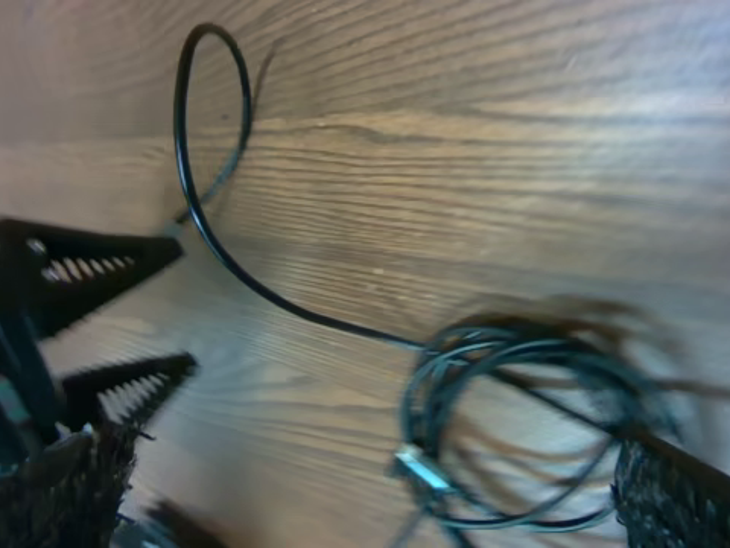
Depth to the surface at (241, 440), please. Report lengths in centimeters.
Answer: around 40.1 centimeters
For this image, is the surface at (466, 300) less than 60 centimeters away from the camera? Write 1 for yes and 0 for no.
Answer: 1
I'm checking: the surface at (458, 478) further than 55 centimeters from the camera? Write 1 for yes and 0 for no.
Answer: 0
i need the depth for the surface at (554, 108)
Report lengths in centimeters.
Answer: around 19.9 centimeters
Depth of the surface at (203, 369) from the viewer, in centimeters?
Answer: around 41.3 centimeters
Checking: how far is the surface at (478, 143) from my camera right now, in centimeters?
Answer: around 22.2 centimeters
